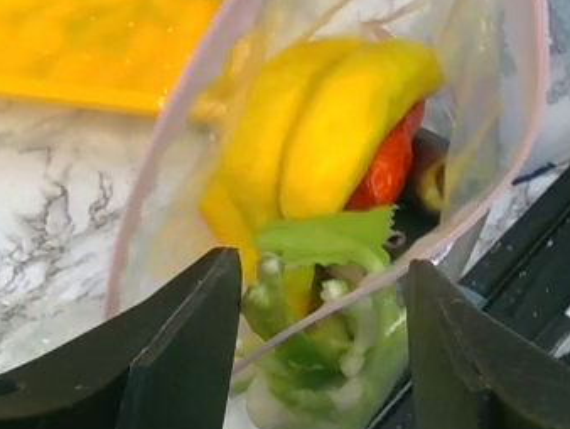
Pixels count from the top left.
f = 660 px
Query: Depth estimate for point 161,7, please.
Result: Around 46.0cm.
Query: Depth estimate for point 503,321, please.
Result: Around 48.4cm.
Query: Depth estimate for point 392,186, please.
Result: Around 28.2cm.
